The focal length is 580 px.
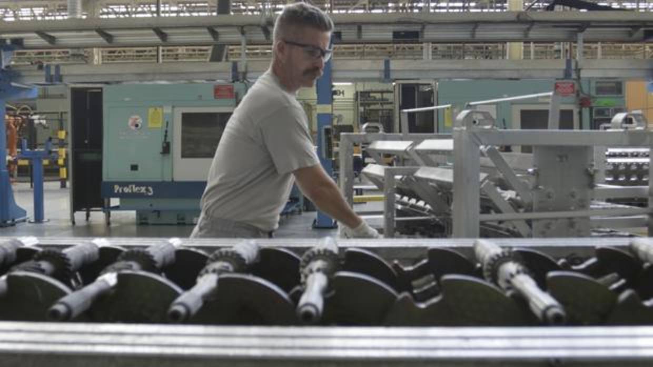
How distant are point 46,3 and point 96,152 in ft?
26.6

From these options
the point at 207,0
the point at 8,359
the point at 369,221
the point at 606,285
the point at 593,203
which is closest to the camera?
the point at 8,359

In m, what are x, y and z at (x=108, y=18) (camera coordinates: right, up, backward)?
(-2.32, 1.76, -6.16)

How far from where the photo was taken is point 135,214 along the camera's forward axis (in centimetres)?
902

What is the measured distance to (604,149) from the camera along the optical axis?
425 cm

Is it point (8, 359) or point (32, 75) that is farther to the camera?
point (32, 75)

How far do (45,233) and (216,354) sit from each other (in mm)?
7133

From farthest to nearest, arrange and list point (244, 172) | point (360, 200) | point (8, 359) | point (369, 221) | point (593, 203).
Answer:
point (360, 200)
point (369, 221)
point (593, 203)
point (244, 172)
point (8, 359)

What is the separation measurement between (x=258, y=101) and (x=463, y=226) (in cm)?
134

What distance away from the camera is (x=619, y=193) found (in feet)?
10.9

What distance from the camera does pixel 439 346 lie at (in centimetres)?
76

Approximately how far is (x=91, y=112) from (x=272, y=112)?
6.53m

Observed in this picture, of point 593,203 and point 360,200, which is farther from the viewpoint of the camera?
point 360,200

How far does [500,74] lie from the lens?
634cm

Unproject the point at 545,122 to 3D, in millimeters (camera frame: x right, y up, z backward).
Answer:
(2673, 748, -7051)

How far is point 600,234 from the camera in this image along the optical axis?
12.3ft

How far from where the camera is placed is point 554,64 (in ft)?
20.7

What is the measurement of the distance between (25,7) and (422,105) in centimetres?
1129

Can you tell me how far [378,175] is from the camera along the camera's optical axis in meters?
4.36

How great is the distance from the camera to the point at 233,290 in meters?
0.92

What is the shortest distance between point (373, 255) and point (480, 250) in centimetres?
21

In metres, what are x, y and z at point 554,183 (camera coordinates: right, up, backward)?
(1.19, 0.00, -3.00)

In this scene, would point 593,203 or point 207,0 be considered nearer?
point 593,203
